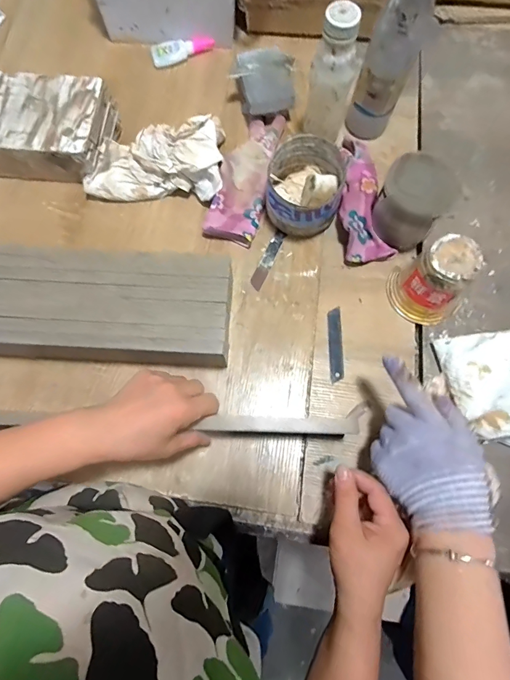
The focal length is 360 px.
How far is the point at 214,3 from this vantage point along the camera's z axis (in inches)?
21.74

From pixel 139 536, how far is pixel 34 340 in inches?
10.28

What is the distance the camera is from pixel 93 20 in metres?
0.62

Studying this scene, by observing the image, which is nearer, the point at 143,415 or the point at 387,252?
the point at 143,415

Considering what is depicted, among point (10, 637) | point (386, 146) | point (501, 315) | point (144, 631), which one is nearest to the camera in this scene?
point (10, 637)

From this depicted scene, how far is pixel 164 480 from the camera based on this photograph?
0.42 m

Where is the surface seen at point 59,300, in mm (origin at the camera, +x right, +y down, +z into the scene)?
(-226, -45, 418)

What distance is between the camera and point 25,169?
1.709 ft

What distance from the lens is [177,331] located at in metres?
0.41

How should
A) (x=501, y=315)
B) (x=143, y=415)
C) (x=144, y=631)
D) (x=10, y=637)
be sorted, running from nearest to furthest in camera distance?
(x=10, y=637), (x=144, y=631), (x=143, y=415), (x=501, y=315)

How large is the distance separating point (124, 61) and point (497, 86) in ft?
2.01

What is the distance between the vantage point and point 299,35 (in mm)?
604

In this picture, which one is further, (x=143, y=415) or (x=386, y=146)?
(x=386, y=146)

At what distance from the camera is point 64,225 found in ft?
1.75

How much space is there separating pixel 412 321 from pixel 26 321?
471 mm

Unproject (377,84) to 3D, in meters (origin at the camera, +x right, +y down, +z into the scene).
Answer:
(0.158, -0.329, 0.465)

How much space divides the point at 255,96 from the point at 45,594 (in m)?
0.59

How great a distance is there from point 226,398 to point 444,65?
2.124ft

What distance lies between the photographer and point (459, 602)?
289mm

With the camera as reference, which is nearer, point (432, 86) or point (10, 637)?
point (10, 637)

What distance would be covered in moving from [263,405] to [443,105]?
0.55 metres

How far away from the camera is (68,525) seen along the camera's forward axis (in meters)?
0.24

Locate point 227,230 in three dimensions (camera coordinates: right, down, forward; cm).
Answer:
(-3.8, -15.1, 49.5)
